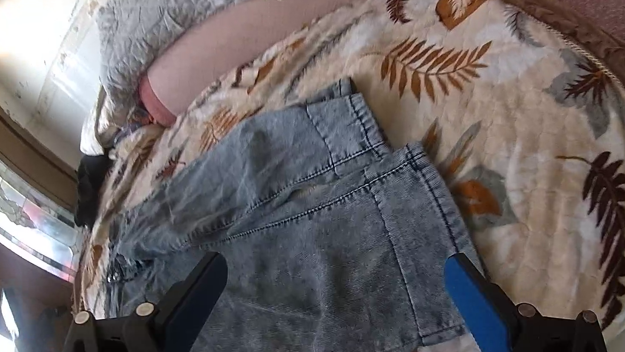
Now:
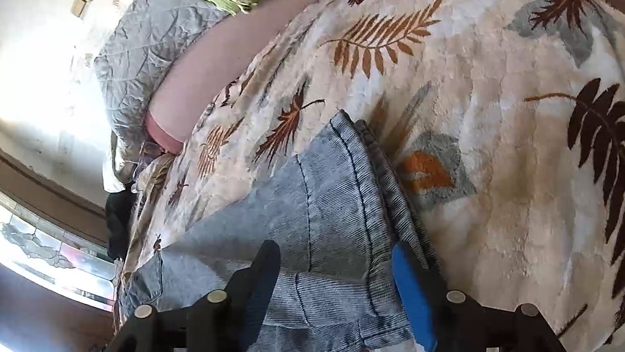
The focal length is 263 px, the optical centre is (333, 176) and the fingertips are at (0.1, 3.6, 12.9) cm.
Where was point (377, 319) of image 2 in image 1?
[435, 318]
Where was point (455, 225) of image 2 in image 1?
[500, 245]
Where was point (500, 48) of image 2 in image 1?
[539, 107]
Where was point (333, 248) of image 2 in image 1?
[393, 254]
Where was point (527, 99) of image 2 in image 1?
[557, 157]
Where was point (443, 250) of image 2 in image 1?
[490, 263]
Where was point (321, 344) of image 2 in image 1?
[369, 344]
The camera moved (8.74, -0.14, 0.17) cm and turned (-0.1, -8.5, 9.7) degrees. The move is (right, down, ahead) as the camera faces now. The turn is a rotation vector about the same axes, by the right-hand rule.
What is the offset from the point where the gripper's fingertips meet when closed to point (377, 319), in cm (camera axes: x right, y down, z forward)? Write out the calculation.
In image 1: (435, 318)
Lens distortion: too large to triangulate
Estimated depth ≈ 14.7 cm
Right of the camera ≈ 2.7 cm
Down from the camera ≈ 9.0 cm
Offset = (right, down, depth) - fingertips = (2.7, 9.0, 14.7) - (0.1, 3.6, 12.9) = (2.6, 5.4, 1.8) cm
Would closing now pinch that exact spot? no
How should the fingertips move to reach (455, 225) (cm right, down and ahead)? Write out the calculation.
In image 1: (500, 245)
Lens distortion: too large to triangulate
Estimated depth ≈ 14.7 cm
Right of the camera ≈ 7.4 cm
Down from the camera ≈ 3.0 cm
Offset = (right, down, depth) - fingertips = (7.4, 3.0, 14.7) - (0.1, 3.6, 12.9) = (7.3, -0.6, 1.8) cm
Would closing now pinch that exact spot? no
